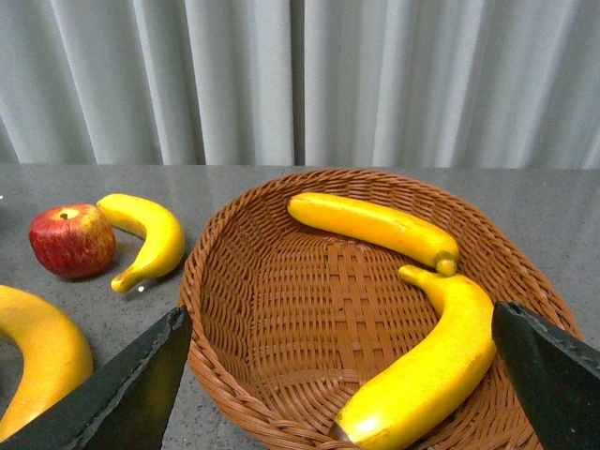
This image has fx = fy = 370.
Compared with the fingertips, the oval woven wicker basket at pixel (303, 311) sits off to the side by six millimetres to the left.
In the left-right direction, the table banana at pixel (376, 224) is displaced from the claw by sixty-seven millimetres to the right.
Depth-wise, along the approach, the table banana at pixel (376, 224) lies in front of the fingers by two hundred forty-nine millimetres.
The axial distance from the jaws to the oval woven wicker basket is one hundred sixty millimetres.
